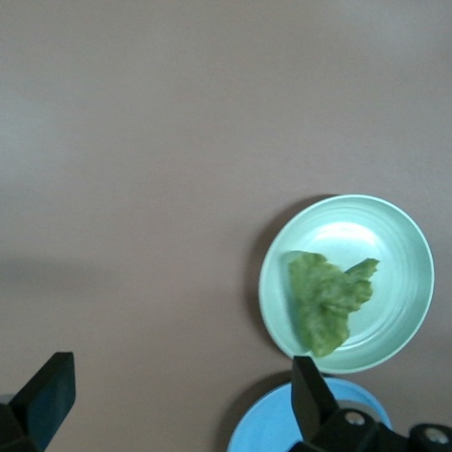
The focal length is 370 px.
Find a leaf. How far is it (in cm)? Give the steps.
Location: (328, 293)
Edge pixels: (324, 355), (333, 265)
Span in pixels = sqrt((333 - 324)^2 + (355 - 265)^2) = 90 px
Physical span ≈ 9.7 cm
Distance = focal length * physical span / span in pixels = 370 * 9.7 / 90 = 39.9 cm
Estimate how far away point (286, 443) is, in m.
0.423
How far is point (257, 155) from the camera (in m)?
0.398
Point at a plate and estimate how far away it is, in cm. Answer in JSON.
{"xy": [351, 229], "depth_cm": 40.9}
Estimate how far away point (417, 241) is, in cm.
40.3
